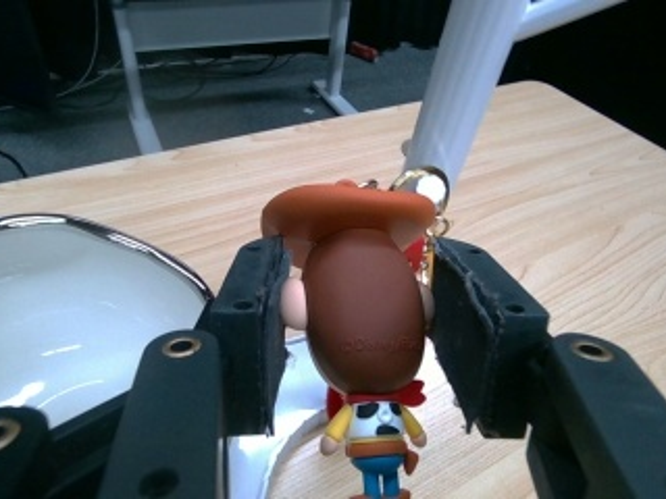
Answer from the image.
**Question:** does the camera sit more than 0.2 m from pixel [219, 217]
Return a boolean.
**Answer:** True

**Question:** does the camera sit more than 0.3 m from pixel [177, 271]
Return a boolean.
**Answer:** False

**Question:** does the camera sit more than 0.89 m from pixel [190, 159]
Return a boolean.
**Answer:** False

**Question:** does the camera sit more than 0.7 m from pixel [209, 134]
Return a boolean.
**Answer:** True

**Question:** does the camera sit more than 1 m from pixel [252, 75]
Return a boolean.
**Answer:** True

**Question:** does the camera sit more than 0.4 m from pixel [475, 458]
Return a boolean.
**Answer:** False

